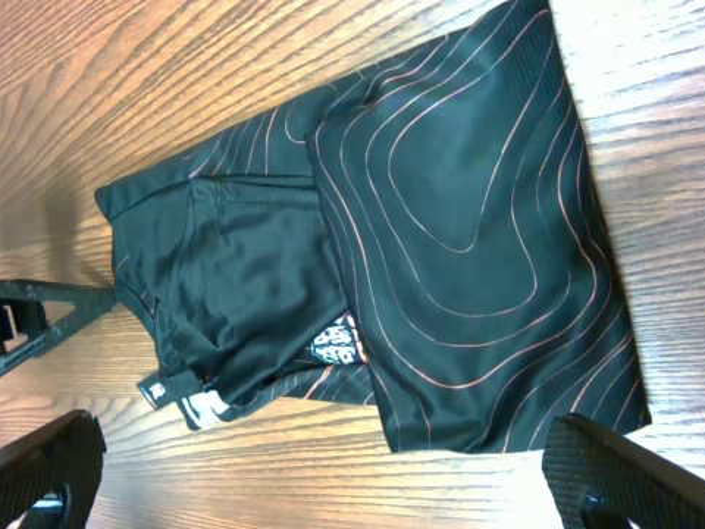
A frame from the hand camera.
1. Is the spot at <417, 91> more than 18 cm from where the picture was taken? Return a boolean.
True
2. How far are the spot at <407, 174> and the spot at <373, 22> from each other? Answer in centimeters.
8.1
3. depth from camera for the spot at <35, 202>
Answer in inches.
15.9
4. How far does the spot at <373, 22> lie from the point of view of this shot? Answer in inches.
9.6
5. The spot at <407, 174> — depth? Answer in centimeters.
23.7
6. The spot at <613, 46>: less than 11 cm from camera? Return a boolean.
False
